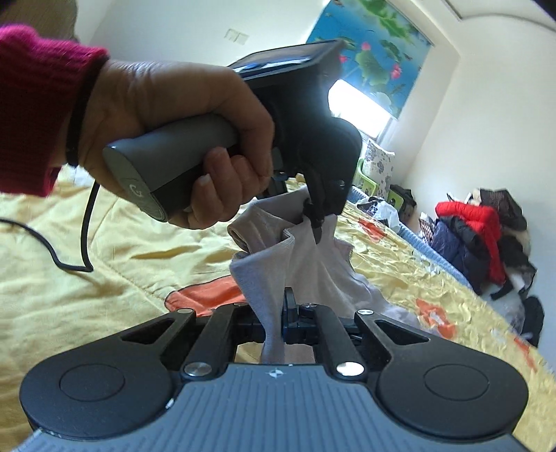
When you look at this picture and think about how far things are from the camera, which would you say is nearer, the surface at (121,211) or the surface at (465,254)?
surface at (121,211)
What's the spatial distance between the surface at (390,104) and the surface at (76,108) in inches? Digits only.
109.6
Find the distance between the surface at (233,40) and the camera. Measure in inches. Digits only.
64.4
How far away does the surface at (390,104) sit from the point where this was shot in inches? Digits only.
87.4
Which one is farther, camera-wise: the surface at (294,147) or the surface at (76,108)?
surface at (294,147)
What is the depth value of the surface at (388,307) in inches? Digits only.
12.1
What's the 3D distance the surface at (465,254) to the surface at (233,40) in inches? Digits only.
88.5
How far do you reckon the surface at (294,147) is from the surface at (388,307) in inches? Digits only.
9.6
